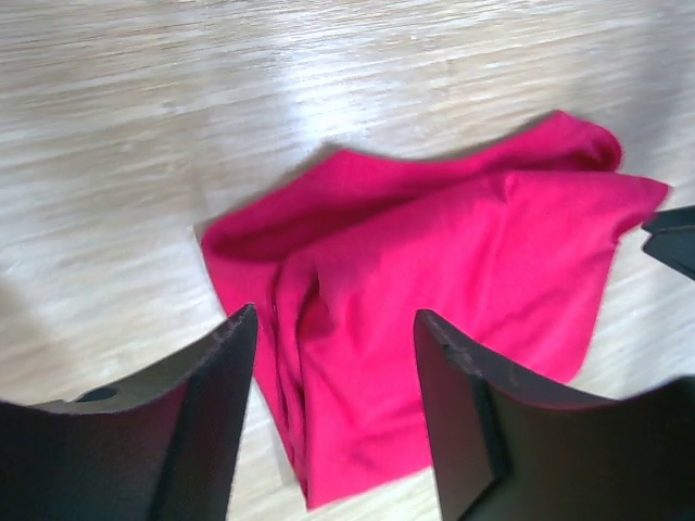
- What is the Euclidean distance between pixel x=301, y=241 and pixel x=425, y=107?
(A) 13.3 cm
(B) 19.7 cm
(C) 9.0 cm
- (C)
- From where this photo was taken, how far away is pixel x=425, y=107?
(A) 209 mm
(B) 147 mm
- (A)
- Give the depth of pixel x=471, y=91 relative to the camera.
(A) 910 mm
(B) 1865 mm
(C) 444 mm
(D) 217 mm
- (D)
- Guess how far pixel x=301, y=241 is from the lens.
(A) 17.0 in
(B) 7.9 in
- (B)
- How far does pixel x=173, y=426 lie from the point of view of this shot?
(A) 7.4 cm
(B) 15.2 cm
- (A)
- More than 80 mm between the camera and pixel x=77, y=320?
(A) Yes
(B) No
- (A)
